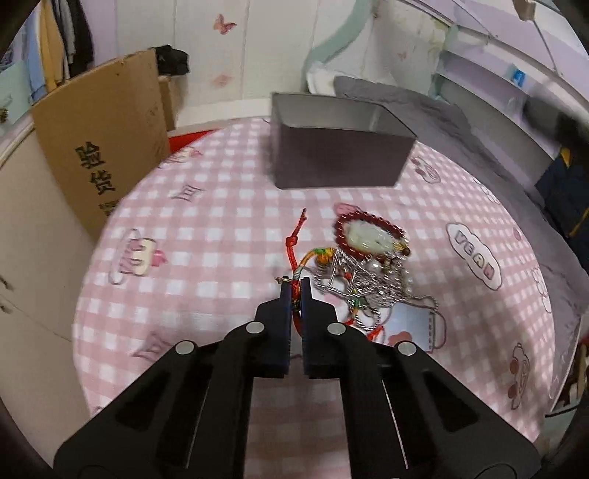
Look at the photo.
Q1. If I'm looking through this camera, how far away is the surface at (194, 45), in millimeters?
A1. Maybe 841 millimeters.

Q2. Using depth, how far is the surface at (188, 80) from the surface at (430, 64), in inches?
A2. It's about 69.5 inches.

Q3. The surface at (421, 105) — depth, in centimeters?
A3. About 110.0 centimeters.

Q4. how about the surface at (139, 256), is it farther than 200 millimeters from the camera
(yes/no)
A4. No.

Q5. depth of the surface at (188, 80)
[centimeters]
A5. Roughly 98.8 centimeters.

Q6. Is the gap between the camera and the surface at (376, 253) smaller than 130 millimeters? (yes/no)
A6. No.

